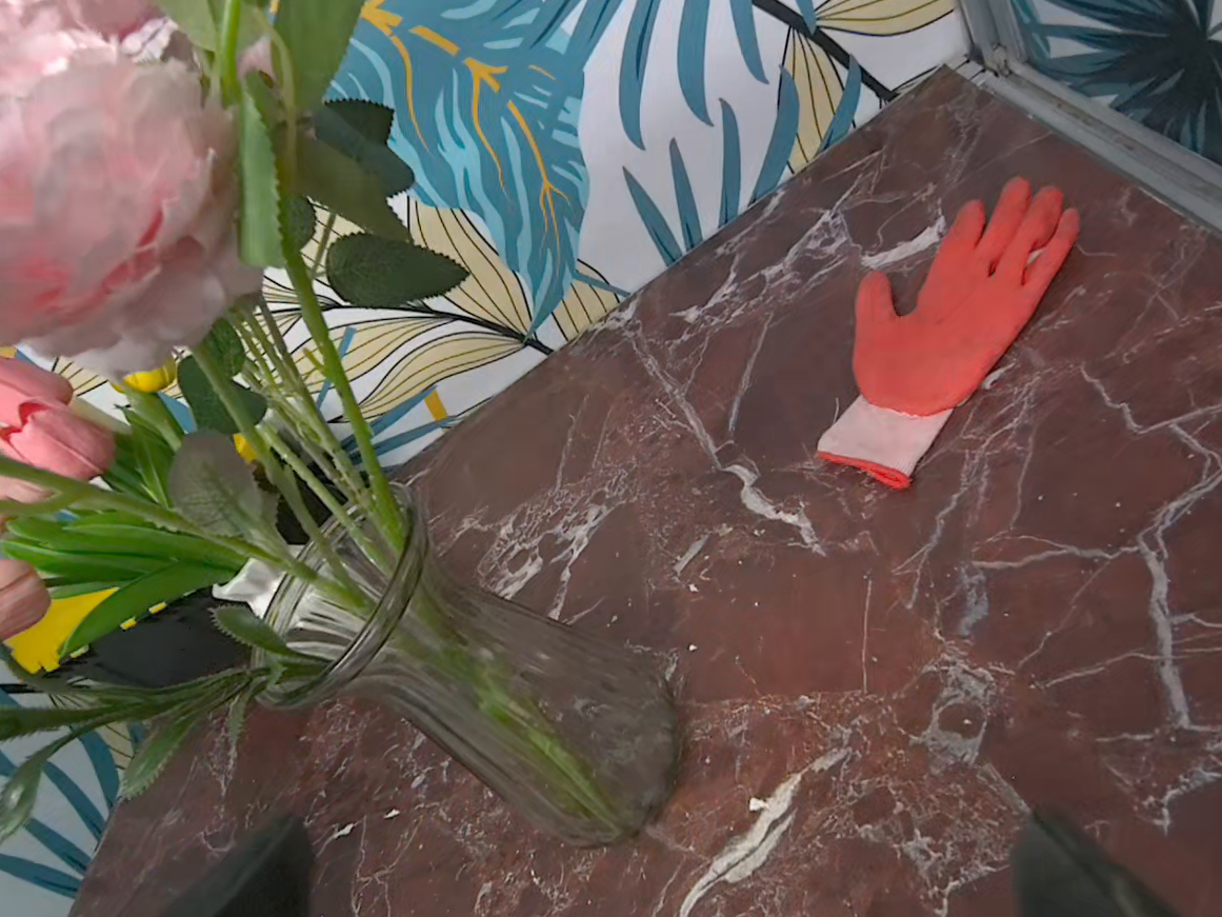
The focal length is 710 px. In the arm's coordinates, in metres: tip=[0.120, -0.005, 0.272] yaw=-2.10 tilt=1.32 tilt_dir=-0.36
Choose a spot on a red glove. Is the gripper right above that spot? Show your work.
Red glove: at (958, 323)
Spot straight below the gripper: below the picture
Error right in the picture ≈ 0.069 m
Error up in the picture ≈ 0.353 m
Picture right, in the arm's axes = (cos(yaw), sin(yaw)) = (cos(-2.10), sin(-2.10)) = (-0.505, -0.863)
Picture up, in the arm's axes = (-sin(yaw), cos(yaw)) = (0.863, -0.505)
Move = error right × picture right + error up × picture up = 0.069 × (-0.505, -0.863) + 0.353 × (0.863, -0.505) = (0.270, -0.238) m
Target = tip + move = (0.120, -0.005) + (0.270, -0.238) = (0.390, -0.243) m
Distance to move = √(0.270² + (-0.238)²) = 0.360 m
Lined up (within 0.02 m)? 0.360 ≥ 0.02, so no
